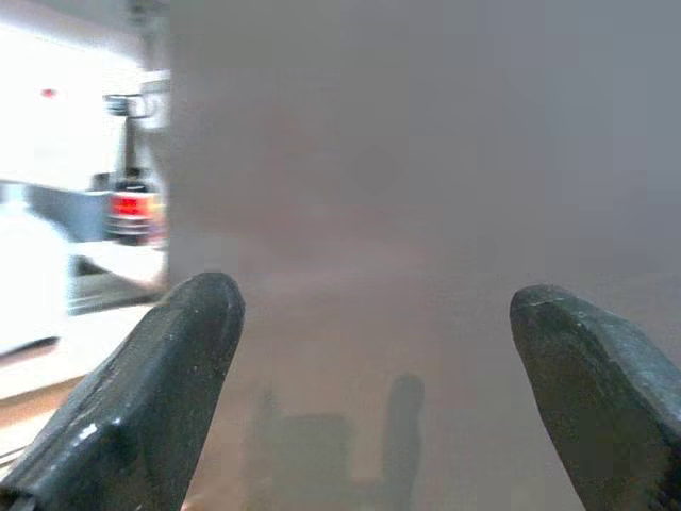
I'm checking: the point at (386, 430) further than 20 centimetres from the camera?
Yes
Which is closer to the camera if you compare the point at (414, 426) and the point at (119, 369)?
The point at (119, 369)
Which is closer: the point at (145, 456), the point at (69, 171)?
The point at (145, 456)
